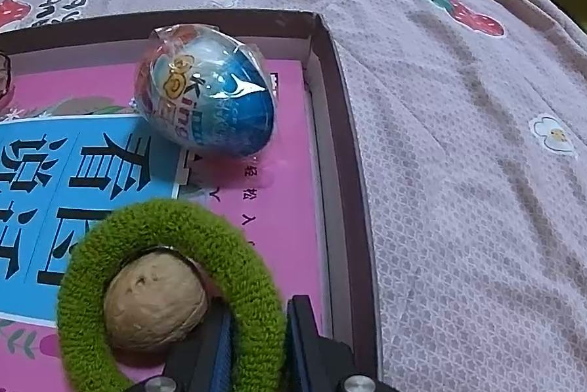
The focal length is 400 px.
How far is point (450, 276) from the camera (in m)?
0.145
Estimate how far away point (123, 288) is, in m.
0.113
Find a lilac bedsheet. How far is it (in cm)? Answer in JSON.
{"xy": [497, 153], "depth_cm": 18.6}
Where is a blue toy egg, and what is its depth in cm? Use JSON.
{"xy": [208, 94], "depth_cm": 14.5}
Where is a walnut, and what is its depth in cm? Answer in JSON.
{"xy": [155, 304], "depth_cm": 11.1}
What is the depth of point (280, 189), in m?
0.169
